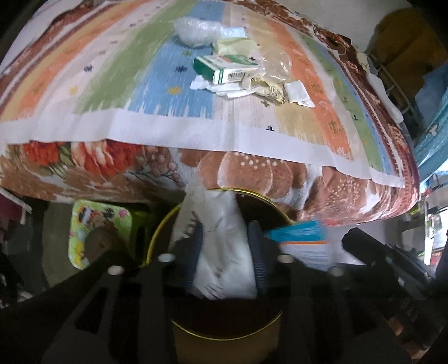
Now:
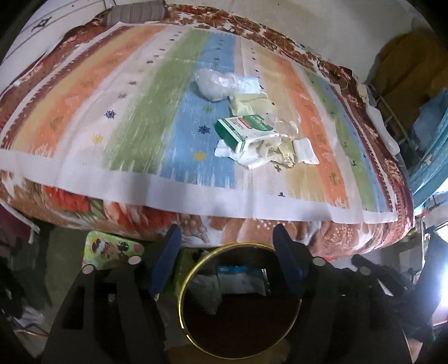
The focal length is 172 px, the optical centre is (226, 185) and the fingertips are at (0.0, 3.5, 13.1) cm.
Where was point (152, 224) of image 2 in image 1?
[117, 164]
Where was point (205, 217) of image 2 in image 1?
[174, 150]
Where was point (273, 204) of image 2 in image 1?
[261, 139]
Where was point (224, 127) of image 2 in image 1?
[201, 62]
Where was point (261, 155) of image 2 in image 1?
[245, 88]
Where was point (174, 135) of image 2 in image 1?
[149, 75]
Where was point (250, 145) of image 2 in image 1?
[230, 77]
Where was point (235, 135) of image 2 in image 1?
[212, 66]
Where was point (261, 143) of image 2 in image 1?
[243, 75]
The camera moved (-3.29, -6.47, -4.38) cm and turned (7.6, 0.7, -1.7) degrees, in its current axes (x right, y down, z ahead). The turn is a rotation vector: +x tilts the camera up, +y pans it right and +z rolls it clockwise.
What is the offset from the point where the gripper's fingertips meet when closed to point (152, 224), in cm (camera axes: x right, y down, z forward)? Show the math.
Same point in image 1: (117, 164)
Lens distortion: too large to triangulate
Estimated depth ≈ 23.4 cm
Right of the camera ≈ -11.0 cm
Down from the camera ≈ 5.8 cm
From the fingertips = (right, down, depth) - fingertips = (-11.0, 5.8, 23.4) - (0.0, 3.5, 13.1) = (-11.0, 2.3, 10.3) cm
Would closing now pinch that exact spot? no
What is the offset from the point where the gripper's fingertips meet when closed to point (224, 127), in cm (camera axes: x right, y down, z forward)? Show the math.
Same point in image 1: (201, 62)
Lens distortion: too large to triangulate
Estimated depth ≈ 28.4 cm
Right of the camera ≈ -0.4 cm
Down from the camera ≈ -9.8 cm
From the fingertips = (right, down, depth) - fingertips = (-0.4, -9.8, 28.4) - (0.0, 3.5, 13.1) = (-0.4, -13.3, 15.3) cm
Would closing now pinch that exact spot? no
